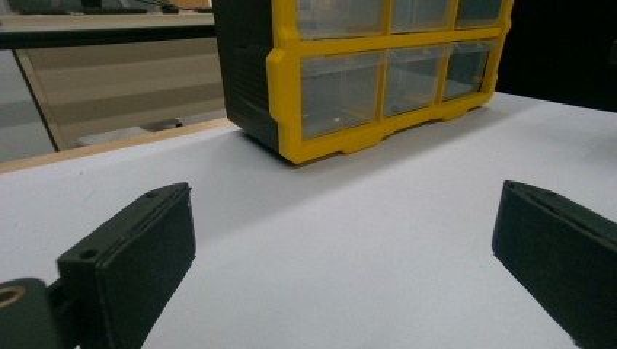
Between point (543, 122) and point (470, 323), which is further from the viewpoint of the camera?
point (543, 122)

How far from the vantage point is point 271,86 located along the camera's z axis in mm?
278

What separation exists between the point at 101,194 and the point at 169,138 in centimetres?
13.8

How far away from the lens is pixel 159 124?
4.416 feet

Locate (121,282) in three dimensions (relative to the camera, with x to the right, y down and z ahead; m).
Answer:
(-0.037, 0.022, 0.063)

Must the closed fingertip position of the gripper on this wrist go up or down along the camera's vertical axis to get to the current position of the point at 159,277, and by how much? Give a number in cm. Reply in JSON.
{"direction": "down", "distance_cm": 1.8}

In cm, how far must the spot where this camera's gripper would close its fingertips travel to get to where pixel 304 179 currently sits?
19.7

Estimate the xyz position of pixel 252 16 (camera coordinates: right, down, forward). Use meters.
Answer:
(-0.052, -0.144, 0.287)

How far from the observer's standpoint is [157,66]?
126.8 centimetres

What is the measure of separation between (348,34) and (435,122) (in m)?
0.208

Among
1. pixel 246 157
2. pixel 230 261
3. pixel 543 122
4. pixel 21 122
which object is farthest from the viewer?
pixel 21 122

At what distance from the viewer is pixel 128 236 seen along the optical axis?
6.7 cm

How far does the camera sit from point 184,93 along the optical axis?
136.2 cm

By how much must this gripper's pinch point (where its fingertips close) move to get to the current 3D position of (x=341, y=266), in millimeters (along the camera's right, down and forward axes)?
(12, 53, 93)

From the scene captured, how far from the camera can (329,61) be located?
29.6 centimetres

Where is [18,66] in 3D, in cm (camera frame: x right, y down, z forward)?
(-94.1, -35.2, 101.6)

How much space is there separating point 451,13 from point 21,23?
1.190 m

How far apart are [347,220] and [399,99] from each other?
21.3 centimetres

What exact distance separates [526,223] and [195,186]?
277mm

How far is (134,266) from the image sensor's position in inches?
2.63

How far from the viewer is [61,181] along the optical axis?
1.018 feet

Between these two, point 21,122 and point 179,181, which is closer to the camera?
point 179,181

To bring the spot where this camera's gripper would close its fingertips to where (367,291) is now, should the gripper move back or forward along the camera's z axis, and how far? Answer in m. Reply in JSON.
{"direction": "forward", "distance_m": 0.075}

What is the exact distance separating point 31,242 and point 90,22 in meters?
1.045

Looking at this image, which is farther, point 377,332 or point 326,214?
point 326,214

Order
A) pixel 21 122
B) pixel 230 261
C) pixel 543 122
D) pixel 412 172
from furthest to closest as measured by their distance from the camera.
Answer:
pixel 21 122 > pixel 543 122 > pixel 412 172 > pixel 230 261

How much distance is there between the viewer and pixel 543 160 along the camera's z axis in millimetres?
340
